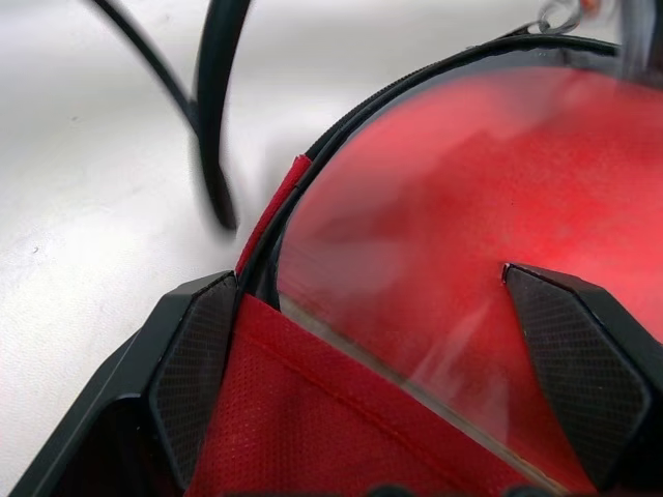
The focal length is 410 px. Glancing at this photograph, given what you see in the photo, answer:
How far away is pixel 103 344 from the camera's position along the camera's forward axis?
0.410 feet

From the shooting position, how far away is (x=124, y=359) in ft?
0.21

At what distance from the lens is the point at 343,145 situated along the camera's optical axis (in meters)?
0.12

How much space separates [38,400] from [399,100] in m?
0.14

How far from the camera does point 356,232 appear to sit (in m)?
0.11

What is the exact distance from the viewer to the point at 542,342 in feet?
0.28

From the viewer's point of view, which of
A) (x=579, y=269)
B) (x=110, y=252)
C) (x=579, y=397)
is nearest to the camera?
(x=579, y=397)

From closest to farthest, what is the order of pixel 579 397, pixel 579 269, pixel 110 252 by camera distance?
pixel 579 397 → pixel 579 269 → pixel 110 252

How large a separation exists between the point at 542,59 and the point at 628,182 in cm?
5.3

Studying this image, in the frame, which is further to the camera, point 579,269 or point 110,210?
point 110,210

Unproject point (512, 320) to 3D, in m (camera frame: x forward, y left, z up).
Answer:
(0.097, -0.044, -0.017)

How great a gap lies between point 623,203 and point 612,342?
6.3 centimetres

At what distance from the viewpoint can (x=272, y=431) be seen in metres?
0.08

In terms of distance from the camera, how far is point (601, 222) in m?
0.11

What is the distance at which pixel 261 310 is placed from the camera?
9.3 centimetres

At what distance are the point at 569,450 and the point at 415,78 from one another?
11.3 centimetres

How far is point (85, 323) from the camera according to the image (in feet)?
0.42

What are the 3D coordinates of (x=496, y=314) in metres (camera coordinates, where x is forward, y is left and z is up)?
(0.098, -0.041, -0.016)

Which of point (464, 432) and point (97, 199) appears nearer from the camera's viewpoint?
point (464, 432)

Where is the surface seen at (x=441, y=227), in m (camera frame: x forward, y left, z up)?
(0.111, -0.031, 0.006)

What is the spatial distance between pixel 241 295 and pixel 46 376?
0.07 m

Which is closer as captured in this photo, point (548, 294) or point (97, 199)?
point (548, 294)

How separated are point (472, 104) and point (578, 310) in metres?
0.08
